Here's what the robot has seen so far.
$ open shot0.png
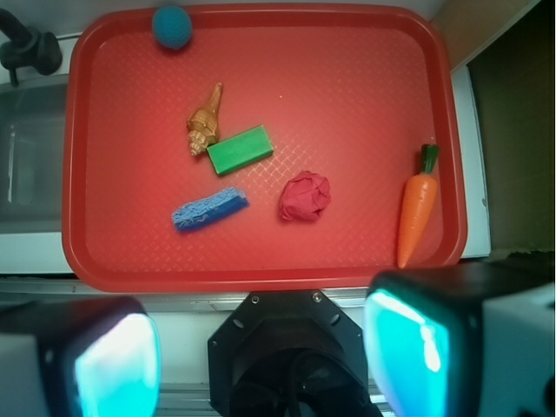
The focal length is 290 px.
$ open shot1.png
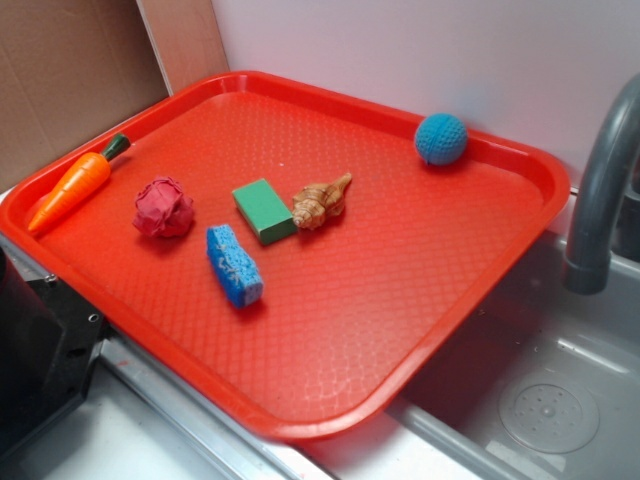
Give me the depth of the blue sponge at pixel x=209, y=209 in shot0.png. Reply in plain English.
The z-distance from the camera to the blue sponge at pixel x=209, y=209 in shot0.png is 26.6 centimeters.
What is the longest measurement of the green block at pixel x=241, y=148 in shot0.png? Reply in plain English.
The span of the green block at pixel x=241, y=148 in shot0.png along its longest direction is 6.1 centimeters.
